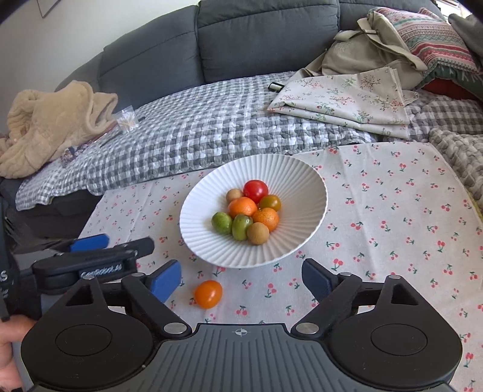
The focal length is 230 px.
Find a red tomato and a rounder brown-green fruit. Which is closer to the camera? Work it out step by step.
Red tomato: at (255, 189), depth: about 33.4 cm
Rounder brown-green fruit: at (257, 233), depth: about 27.5 cm
Depths: 27.5 < 33.4
Answer: rounder brown-green fruit
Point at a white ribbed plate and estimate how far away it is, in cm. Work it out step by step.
Position in the image: (289, 177)
Endpoints: (180, 231), (326, 191)
Apparent size = sqrt((326 - 180)^2 + (231 - 191)^2) = 151 px
Physical size: about 20.7 cm
Depth = focal length * physical size / apparent size = 230 * 20.7 / 151 = 31.5 cm
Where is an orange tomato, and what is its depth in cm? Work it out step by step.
Position in the image: (267, 215)
Endpoints: (256, 211), (277, 224)
Apparent size = sqrt((277 - 256)^2 + (224 - 211)^2) = 25 px
Physical size: about 3.3 cm
Depth = focal length * physical size / apparent size = 230 * 3.3 / 25 = 30.4 cm
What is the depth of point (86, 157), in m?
0.650
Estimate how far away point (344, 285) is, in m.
0.079
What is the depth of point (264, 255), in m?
0.256
